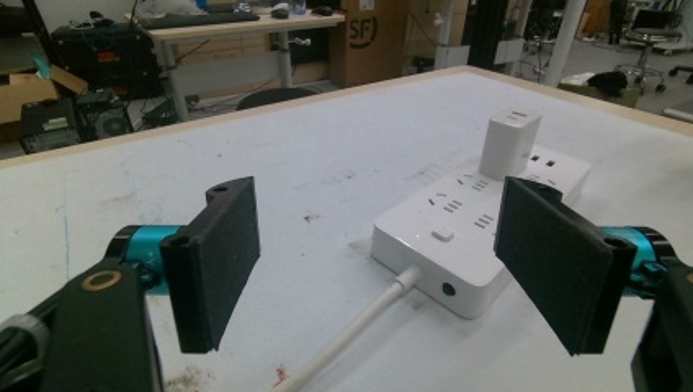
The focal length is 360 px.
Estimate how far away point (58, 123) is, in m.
1.283
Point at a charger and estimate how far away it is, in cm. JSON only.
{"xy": [510, 142], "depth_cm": 27.9}
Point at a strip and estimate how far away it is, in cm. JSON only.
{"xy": [482, 232], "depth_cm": 24.1}
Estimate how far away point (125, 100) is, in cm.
243.7
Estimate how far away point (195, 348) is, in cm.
7.4
